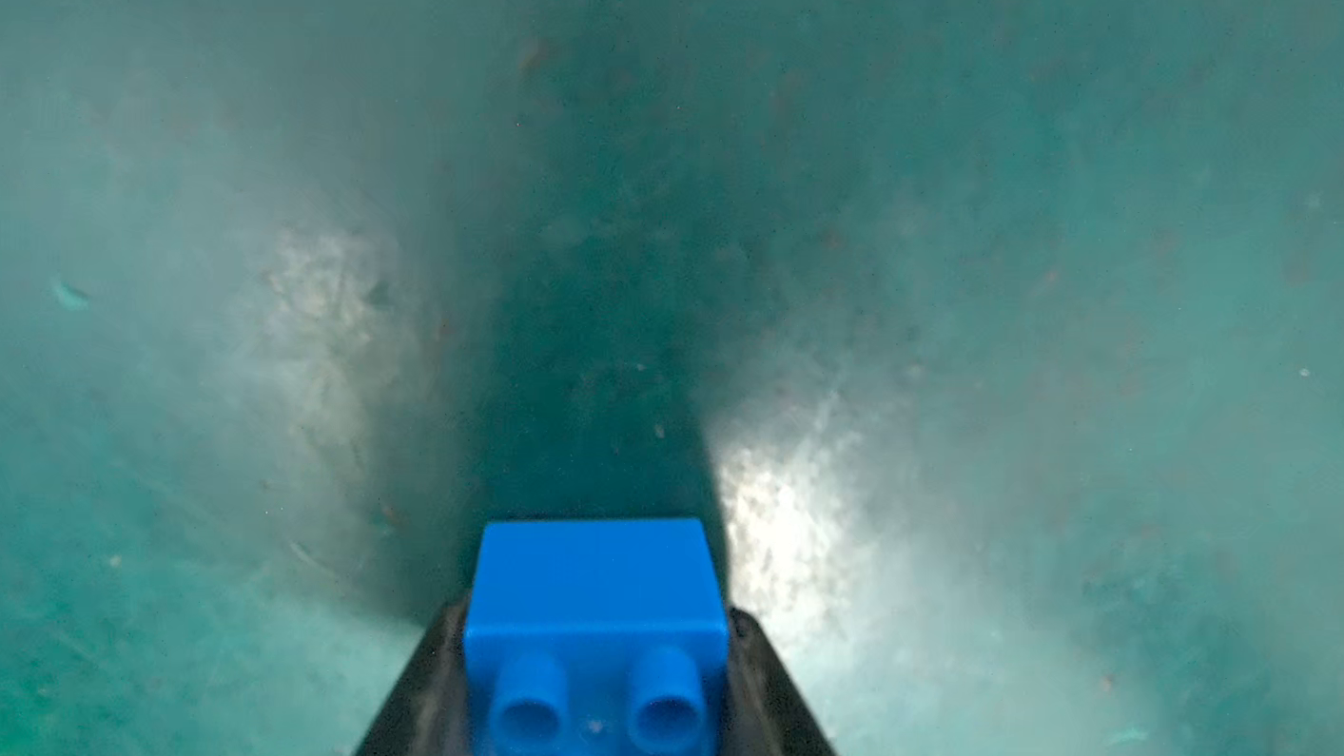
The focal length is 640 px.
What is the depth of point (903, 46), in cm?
7.4
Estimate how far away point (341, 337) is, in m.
0.084
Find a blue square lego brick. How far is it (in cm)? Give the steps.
Pixel: (599, 626)
Edges: (469, 688), (723, 683)
Size in the image = √((723 − 469)² + (688 − 683)²) = 254 px
Actual size ≈ 3.1 cm
Distance = focal length × actual size / size in the image = 640 × 3.1 / 254 = 7.8 cm
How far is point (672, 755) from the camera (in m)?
0.079
